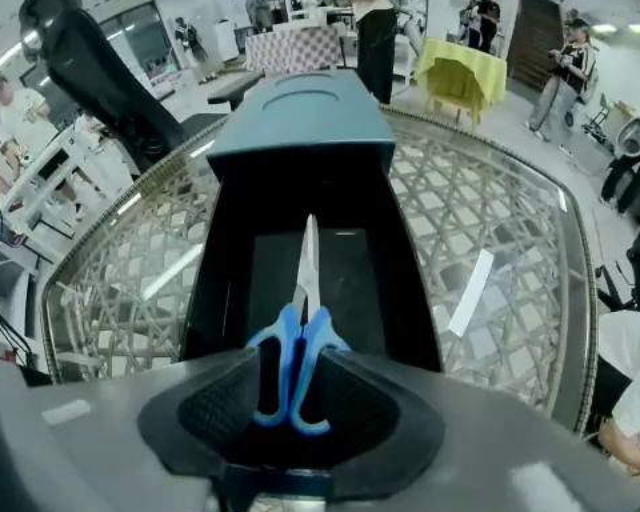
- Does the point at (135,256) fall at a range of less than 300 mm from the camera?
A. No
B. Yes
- B.
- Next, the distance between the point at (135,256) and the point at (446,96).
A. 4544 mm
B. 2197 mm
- B.
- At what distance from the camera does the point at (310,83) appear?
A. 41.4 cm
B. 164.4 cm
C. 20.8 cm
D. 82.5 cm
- C.
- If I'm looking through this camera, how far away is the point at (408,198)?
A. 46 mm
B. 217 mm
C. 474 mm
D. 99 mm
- B.
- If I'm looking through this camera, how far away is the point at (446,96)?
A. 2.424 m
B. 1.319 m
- B.
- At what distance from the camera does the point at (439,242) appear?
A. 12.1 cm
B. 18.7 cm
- B.
